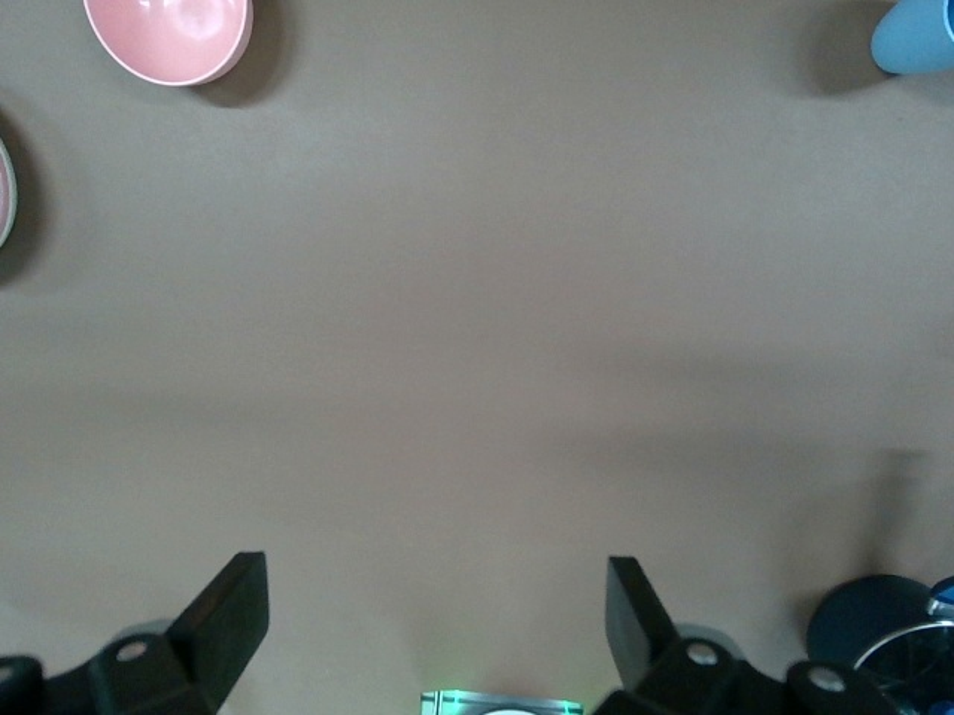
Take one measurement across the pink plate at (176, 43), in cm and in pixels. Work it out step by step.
Real size ≈ 12.4 cm
Edge pixels: (102, 43), (246, 43)
Apparent size = 246 - 102 = 144 px
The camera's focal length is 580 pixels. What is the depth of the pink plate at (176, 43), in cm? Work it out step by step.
Depth = focal length * real size / apparent size = 580 * 12.4 / 144 = 49.9 cm
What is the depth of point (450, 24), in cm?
50.9
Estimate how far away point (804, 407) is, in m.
0.583
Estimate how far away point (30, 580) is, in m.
0.668
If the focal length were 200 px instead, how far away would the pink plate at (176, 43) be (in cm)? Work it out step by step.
Depth = focal length * real size / apparent size = 200 * 12.4 / 144 = 17.2 cm
